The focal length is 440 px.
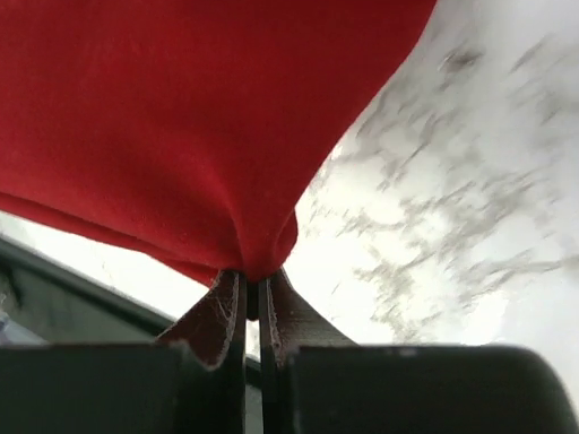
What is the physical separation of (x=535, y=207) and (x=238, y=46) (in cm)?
13.2

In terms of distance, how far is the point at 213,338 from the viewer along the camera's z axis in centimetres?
7.9

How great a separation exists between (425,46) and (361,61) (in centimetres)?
2.8

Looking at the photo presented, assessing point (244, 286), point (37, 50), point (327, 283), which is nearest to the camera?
point (244, 286)

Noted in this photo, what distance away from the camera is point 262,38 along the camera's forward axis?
156 millimetres

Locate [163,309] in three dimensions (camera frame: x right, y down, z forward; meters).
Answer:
(-0.101, 0.074, 0.351)

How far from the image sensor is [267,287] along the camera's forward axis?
0.362 ft

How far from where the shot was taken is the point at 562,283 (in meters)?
0.19

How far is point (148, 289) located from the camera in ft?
1.14

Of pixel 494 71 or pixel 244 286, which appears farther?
pixel 494 71

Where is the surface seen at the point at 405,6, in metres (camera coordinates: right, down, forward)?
(0.040, -0.073, 0.153)

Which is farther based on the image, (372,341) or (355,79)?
(372,341)

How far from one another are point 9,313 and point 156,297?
0.29m

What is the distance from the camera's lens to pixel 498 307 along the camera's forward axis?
0.694ft

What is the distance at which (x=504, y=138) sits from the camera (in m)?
0.17

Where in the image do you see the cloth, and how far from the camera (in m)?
[162,76], 0.175 m

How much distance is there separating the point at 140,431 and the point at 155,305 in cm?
34.3

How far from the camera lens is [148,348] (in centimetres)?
3.4
